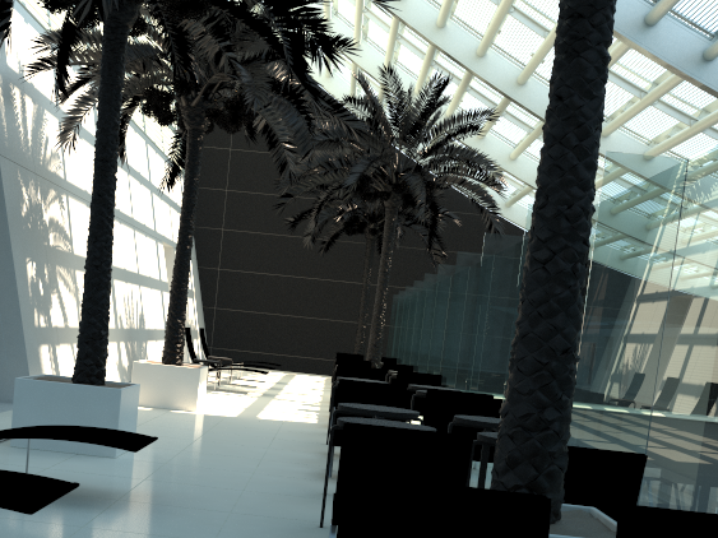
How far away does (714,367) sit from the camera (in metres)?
6.22

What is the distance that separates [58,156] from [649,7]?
9.08 meters

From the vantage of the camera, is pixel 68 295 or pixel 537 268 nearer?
pixel 537 268

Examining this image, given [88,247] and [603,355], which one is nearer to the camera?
[603,355]

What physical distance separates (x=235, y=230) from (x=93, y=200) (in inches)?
974

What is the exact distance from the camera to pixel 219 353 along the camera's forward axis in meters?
35.2

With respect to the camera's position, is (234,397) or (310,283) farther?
(310,283)

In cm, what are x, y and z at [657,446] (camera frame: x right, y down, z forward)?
(185, 111, 701)

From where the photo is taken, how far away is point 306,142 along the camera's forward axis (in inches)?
629

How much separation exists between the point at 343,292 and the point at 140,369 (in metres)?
19.5

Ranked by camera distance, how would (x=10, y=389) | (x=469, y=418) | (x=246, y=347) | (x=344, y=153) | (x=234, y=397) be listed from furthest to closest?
(x=246, y=347) > (x=344, y=153) > (x=234, y=397) > (x=10, y=389) > (x=469, y=418)

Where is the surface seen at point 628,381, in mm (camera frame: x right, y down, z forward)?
(1713, 731, 7261)

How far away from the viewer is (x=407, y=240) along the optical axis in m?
35.5

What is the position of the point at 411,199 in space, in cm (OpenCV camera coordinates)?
(104, -137, 2348)

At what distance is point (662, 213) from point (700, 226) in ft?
1.54

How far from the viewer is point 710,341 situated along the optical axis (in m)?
6.36

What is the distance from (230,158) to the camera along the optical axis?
117 ft

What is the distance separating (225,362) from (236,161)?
20.6ft

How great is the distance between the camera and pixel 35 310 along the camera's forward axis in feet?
49.7

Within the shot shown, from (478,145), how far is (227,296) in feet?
33.4

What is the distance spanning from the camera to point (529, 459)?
4839mm

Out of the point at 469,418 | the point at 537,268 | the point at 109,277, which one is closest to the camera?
the point at 537,268

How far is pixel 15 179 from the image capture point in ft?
49.9
